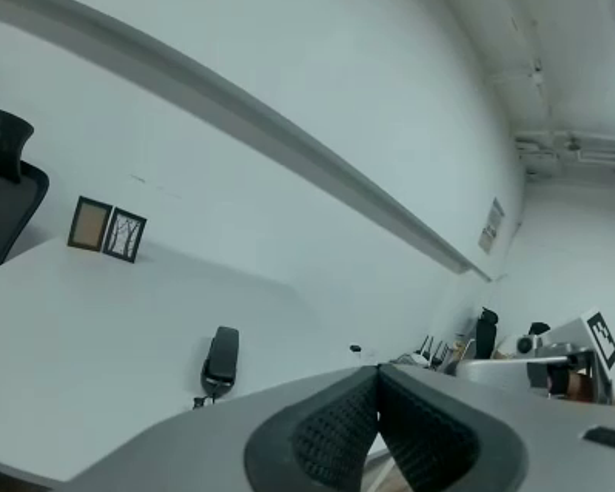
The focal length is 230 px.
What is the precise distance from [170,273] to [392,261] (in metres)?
1.266

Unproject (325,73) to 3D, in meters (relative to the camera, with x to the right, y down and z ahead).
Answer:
(0.039, -0.763, 0.918)

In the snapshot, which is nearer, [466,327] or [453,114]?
[453,114]

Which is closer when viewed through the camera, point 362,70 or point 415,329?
point 362,70

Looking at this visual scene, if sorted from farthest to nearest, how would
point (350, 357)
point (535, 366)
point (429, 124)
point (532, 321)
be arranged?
point (532, 321) > point (429, 124) > point (350, 357) > point (535, 366)

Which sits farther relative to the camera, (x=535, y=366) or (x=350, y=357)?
(x=350, y=357)

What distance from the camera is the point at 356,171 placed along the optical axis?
44.48 inches

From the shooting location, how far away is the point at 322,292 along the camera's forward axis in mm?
1327

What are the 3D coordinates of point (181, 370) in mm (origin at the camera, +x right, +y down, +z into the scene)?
(-243, 220, 395)

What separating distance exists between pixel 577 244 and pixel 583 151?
986mm

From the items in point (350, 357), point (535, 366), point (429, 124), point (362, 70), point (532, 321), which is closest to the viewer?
point (535, 366)

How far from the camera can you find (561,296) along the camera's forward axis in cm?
137.9

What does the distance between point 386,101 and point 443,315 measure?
193.2cm

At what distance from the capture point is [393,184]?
120.3 centimetres

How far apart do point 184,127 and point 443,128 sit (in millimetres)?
1435

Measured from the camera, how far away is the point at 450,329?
6.684 ft

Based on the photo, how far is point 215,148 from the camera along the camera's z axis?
97.3cm

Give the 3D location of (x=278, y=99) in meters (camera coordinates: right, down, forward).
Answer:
(-0.142, -0.581, 0.881)

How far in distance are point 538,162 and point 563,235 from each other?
88.7 cm

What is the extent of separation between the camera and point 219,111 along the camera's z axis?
93.6 cm

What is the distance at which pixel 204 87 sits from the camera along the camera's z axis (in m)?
0.882

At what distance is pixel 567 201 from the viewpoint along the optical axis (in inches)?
60.26

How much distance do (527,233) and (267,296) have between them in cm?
283.4
